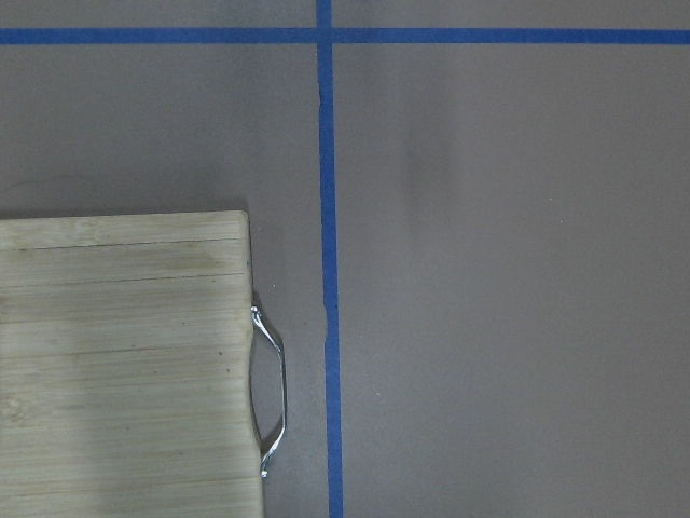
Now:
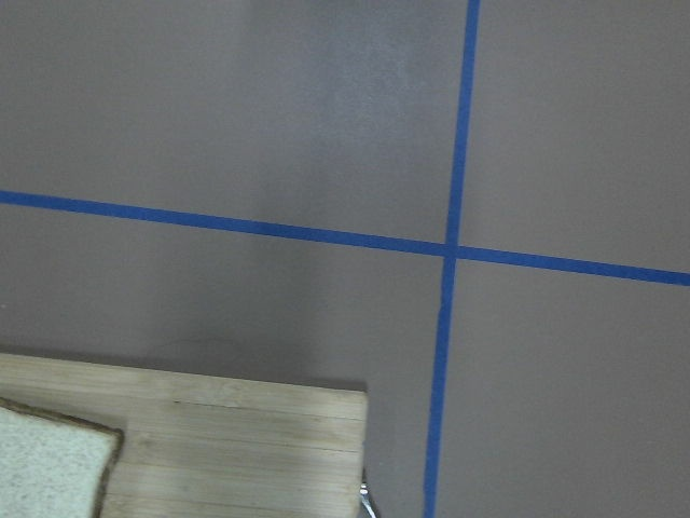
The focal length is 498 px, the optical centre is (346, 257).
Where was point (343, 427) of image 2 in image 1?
[222, 249]
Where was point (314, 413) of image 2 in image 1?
[186, 239]
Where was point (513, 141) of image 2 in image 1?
out of view
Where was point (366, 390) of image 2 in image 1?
[246, 209]
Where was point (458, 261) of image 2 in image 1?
[335, 46]
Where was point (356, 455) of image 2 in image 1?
[240, 277]
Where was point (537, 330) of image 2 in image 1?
[432, 117]
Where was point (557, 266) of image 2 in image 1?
[449, 39]
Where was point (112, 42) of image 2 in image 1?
out of view
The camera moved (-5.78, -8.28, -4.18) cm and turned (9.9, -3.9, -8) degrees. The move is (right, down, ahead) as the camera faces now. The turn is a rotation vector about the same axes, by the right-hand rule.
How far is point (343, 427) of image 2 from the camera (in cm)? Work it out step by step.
In image 1: (222, 249)
Lens distortion: small
Without the rotation = (222, 249) rotated by (-9.9, 3.9, 8) degrees = (253, 320)
Disparity in y = 320 - 427 = -107 px
Pixels from centre = 320 - 257 = 63 px
Depth = (focal length * move down - pixels from centre * move ahead) / disparity = (498 * (-8.28) - 63 * (-4.18)) / (-107) = (-4123.44 - (-263.34)) / (-107) = -3860.1 / (-107) = 36.1 cm
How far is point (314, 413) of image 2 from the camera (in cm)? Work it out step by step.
In image 1: (186, 239)
Lens distortion: small
Without the rotation = (186, 239) rotated by (-9.9, 3.9, 8) degrees = (220, 305)
Disparity in y = 305 - 413 = -108 px
Pixels from centre = 305 - 257 = 48 px
Depth = (focal length * move down - pixels from centre * move ahead) / disparity = (498 * (-8.28) - 48 * (-4.18)) / (-108) = (-4123.44 - (-200.64)) / (-108) = -3922.8 / (-108) = 36.3 cm
